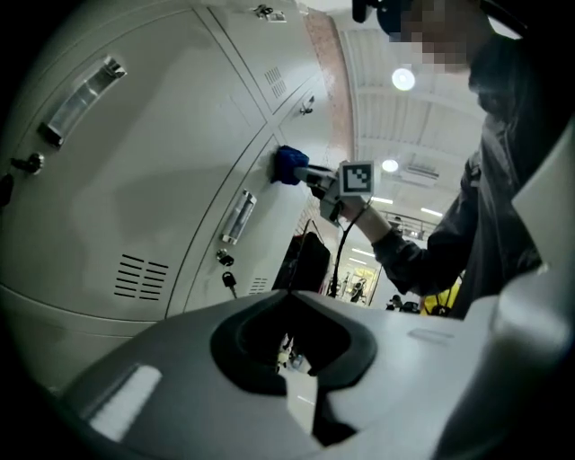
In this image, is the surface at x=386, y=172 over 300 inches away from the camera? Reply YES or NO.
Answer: NO.
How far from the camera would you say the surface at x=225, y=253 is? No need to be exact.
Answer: Around 24 centimeters.
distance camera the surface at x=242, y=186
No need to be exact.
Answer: Around 24 centimeters.
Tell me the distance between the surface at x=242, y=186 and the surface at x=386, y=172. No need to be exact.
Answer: Around 501 centimeters.
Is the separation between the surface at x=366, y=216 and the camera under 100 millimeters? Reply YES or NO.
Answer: NO.
